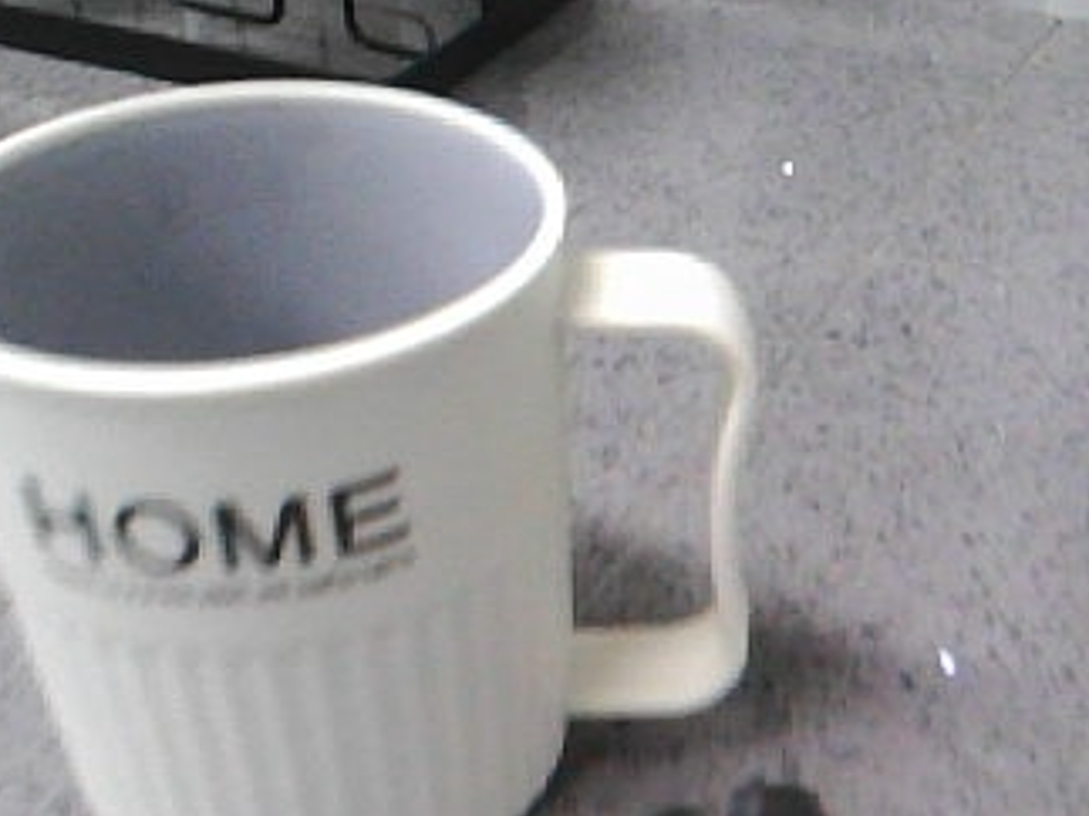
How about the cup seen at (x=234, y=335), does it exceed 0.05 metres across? Yes.
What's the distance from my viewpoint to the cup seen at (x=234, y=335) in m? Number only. 0.251
